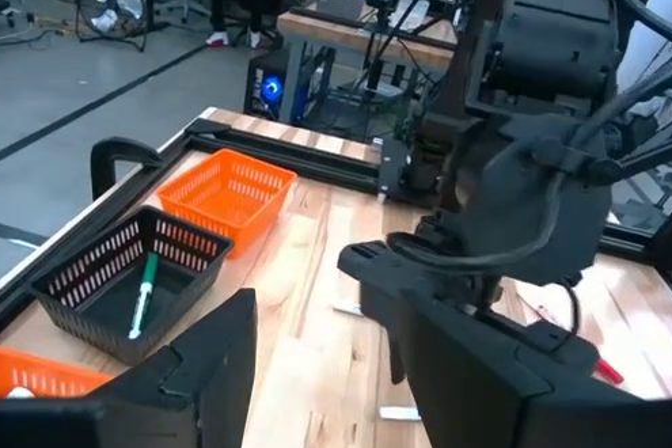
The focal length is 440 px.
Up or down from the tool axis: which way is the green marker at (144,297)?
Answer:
Move down.
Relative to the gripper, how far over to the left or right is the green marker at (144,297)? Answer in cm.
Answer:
Approximately 15.1cm left.
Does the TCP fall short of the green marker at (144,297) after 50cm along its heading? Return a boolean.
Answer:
False
